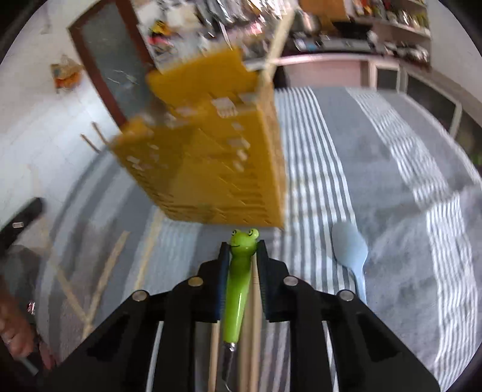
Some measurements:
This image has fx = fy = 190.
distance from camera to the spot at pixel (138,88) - 119.8 cm
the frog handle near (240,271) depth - 11.6 cm
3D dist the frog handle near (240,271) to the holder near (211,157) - 8.6 cm
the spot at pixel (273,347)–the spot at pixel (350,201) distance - 17.0 cm
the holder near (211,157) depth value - 13.9 cm
